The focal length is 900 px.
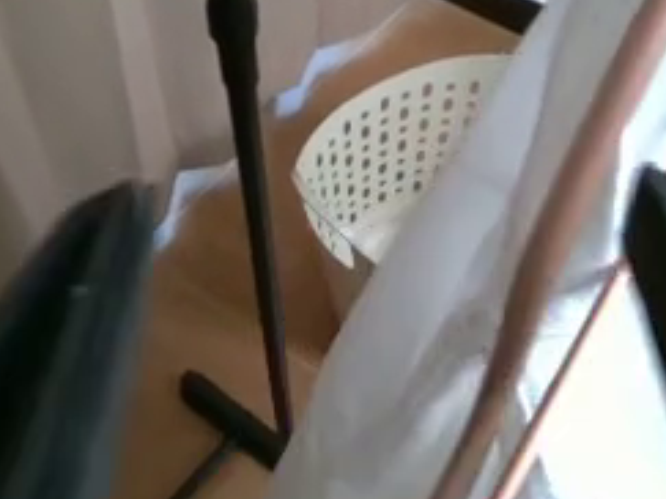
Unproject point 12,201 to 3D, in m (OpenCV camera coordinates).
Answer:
(-0.385, -0.059, 1.064)

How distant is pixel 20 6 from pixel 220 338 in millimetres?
560

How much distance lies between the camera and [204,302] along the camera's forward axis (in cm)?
132.2

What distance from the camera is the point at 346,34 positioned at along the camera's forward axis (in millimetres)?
1467

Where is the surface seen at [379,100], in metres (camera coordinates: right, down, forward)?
(0.061, -0.200, 1.183)

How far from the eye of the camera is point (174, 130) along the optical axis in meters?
1.23

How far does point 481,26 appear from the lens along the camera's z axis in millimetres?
1580

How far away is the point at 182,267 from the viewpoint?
53.51 inches

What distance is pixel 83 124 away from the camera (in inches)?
42.45

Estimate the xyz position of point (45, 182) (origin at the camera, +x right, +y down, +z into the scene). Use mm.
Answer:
(-352, -84, 1086)

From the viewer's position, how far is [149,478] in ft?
3.85

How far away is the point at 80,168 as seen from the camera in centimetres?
112.1

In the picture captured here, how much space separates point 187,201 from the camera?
136.3 cm
